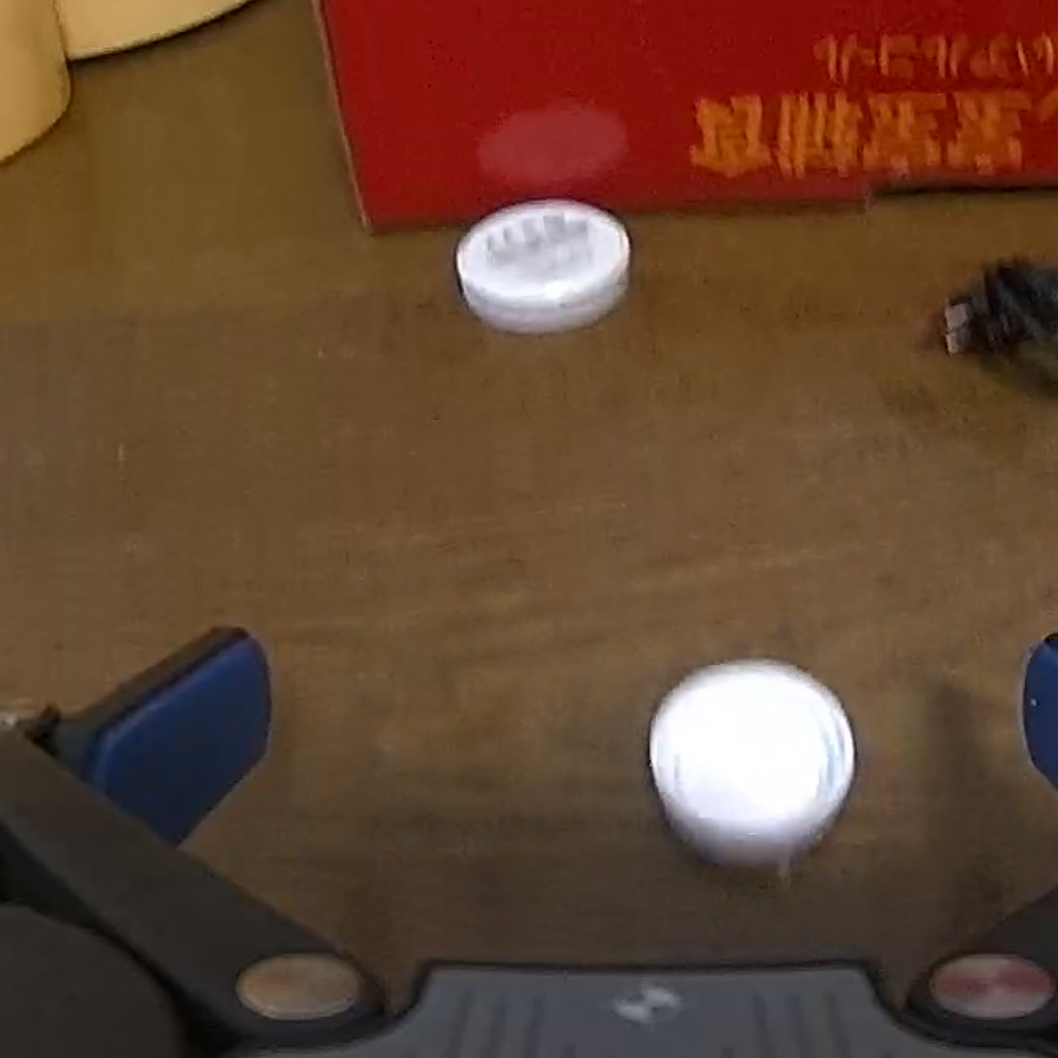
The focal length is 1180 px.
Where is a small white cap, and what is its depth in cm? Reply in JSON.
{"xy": [748, 746], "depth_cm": 16.0}
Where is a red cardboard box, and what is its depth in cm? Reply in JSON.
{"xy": [643, 81], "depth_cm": 27.1}
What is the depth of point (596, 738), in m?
0.18
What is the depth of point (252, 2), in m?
0.45
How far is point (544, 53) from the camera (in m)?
0.27
